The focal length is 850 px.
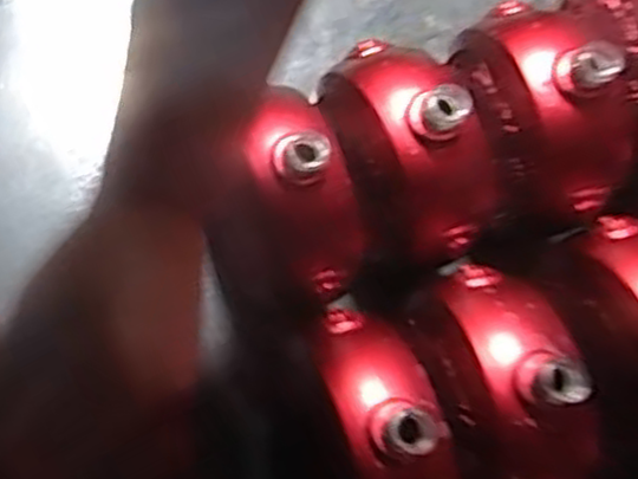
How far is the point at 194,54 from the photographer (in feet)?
1.054

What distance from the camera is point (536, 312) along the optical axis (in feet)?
1.619

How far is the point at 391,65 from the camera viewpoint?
521 millimetres

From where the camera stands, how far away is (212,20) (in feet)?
1.045

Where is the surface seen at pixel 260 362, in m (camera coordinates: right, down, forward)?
(-0.042, 0.081, 0.572)

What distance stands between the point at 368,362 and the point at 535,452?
0.294ft

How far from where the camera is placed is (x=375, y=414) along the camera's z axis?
0.451 m

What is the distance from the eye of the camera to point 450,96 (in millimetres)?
492

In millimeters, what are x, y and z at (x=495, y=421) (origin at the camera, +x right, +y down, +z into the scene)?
(83, 92, 477)

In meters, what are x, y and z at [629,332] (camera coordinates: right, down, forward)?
(0.157, 0.049, 0.519)

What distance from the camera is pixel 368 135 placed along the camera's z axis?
1.696 ft

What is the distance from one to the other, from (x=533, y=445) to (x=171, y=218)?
9.30 inches

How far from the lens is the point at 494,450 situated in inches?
18.90

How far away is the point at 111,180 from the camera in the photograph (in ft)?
1.077
